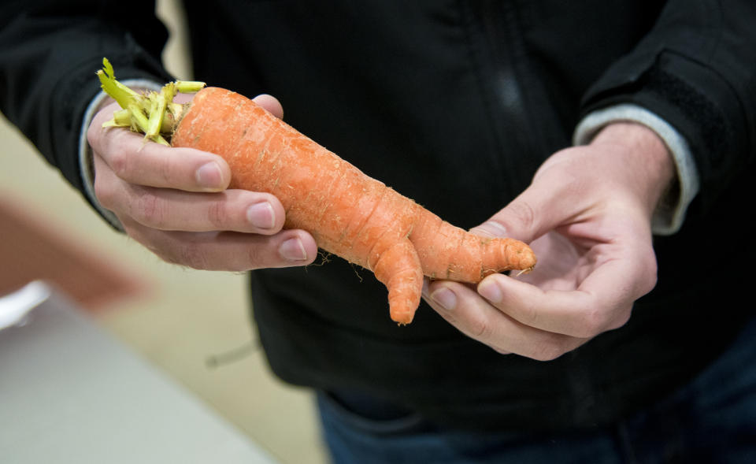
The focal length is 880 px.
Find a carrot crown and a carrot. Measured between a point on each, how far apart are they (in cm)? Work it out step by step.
Carrot crown: pixel (145, 105), depth ≈ 40.7 cm
Carrot: pixel (340, 201), depth ≈ 44.3 cm
Gap across the image ≈ 9.9 cm
Depth gap = 44.3 − 40.7 = 3.6 cm
Total distance = √(gap across the image² + depth gap²) = √(9.9² + 3.6²) = 10.5 cm
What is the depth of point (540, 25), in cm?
47.1
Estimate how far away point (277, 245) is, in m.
0.405
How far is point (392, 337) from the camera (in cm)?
52.2
